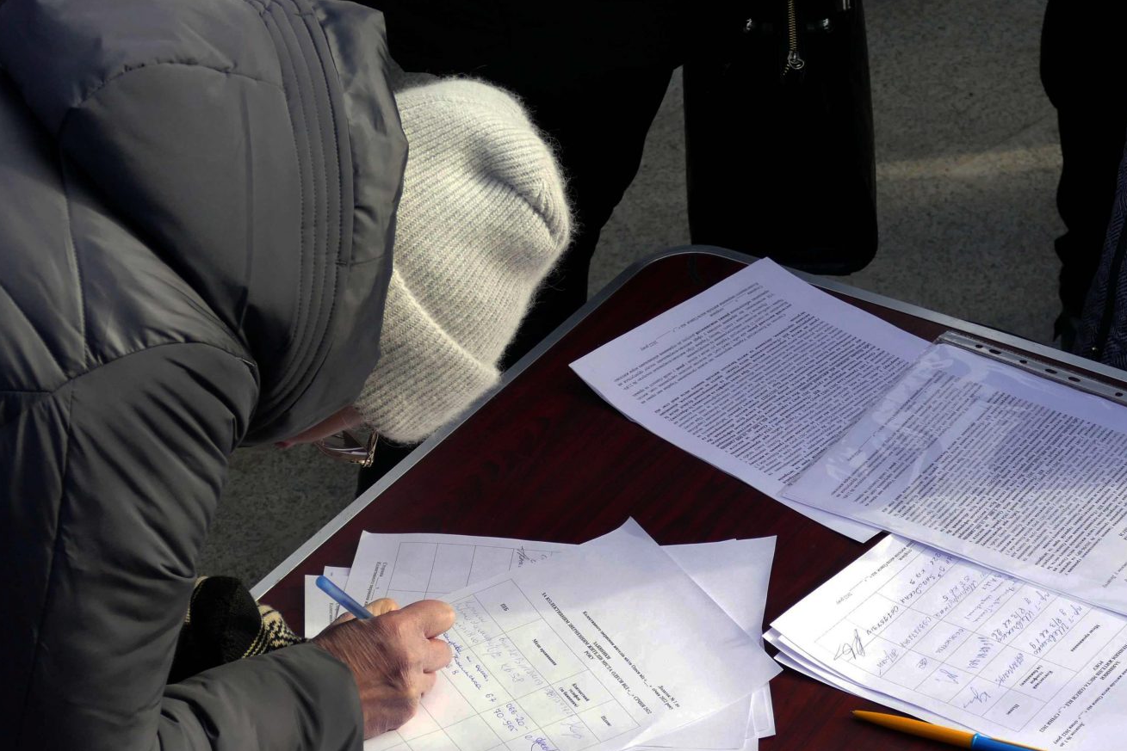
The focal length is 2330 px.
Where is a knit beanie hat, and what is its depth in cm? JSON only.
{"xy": [461, 251], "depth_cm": 154.0}
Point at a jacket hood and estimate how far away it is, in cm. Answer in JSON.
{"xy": [230, 157], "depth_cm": 138.3}
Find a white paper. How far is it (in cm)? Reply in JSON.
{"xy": [1038, 661], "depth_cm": 159.3}
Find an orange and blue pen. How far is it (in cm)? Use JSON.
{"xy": [956, 736], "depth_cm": 153.4}
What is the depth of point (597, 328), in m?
1.96
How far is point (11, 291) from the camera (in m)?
1.34
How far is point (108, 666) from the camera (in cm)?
139.4
